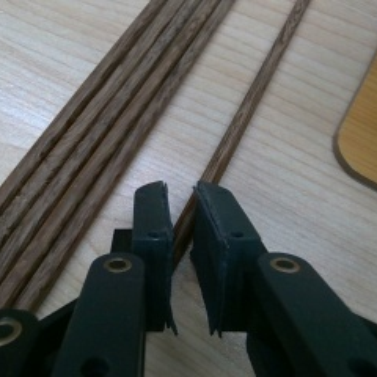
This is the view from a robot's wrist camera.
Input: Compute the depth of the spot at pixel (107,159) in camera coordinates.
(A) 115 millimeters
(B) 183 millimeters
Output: A
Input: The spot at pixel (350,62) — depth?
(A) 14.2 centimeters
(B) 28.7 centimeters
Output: A
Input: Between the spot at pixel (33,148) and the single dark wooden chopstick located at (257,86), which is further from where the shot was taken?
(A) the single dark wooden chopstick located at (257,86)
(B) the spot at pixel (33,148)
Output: A
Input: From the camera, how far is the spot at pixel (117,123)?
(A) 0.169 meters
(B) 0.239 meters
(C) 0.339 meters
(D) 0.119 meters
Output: D
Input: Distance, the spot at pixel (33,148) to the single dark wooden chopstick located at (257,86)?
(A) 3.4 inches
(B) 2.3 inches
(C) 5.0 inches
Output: A
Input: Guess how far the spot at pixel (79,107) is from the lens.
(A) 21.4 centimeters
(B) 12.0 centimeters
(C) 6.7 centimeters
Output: B
